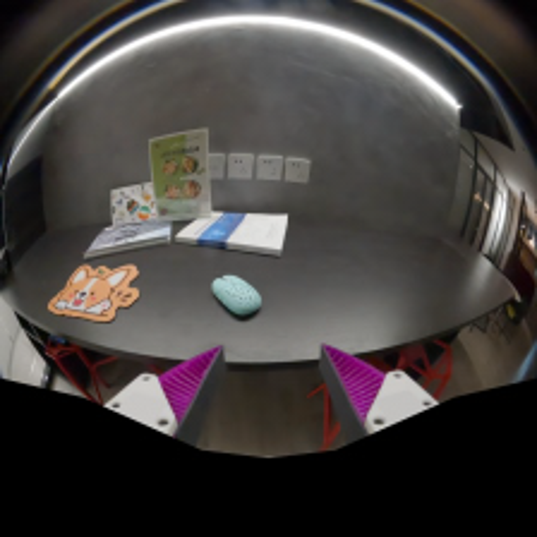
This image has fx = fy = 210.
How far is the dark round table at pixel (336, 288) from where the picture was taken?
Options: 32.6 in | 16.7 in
16.7 in

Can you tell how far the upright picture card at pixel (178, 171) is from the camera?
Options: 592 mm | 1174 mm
592 mm

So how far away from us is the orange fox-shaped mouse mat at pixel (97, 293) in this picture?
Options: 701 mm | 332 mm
332 mm

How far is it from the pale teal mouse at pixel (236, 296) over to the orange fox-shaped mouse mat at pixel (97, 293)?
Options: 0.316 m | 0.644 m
0.316 m

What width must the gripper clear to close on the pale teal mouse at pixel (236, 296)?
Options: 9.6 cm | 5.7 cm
5.7 cm

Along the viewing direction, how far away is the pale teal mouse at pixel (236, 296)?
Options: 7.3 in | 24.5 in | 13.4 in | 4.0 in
13.4 in

